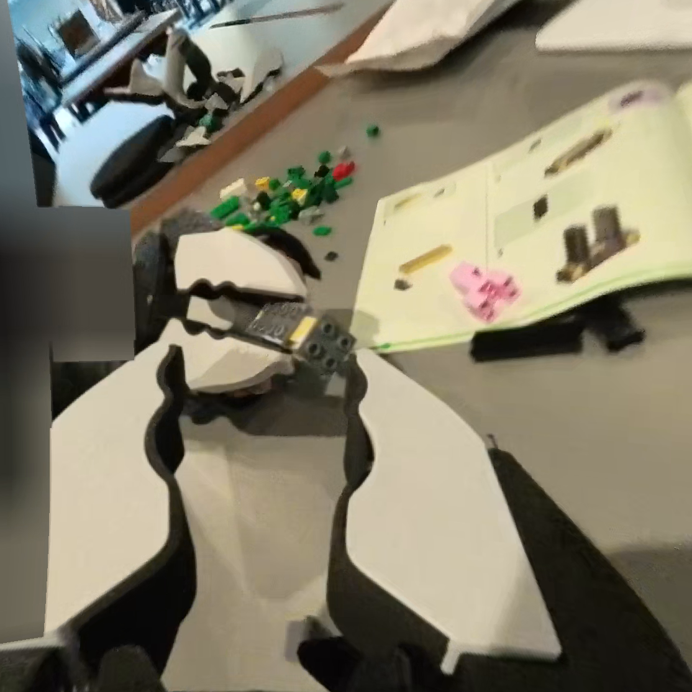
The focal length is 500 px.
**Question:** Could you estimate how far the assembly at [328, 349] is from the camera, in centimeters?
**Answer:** 16.5

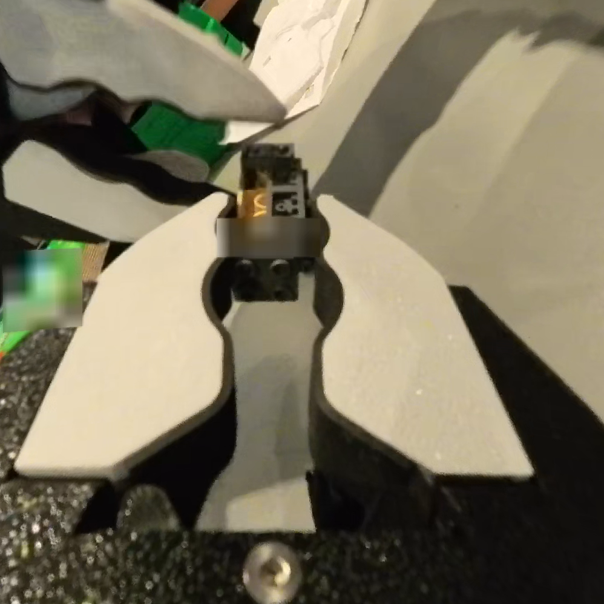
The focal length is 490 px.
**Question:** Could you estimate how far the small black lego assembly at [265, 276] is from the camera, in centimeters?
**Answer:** 11.5

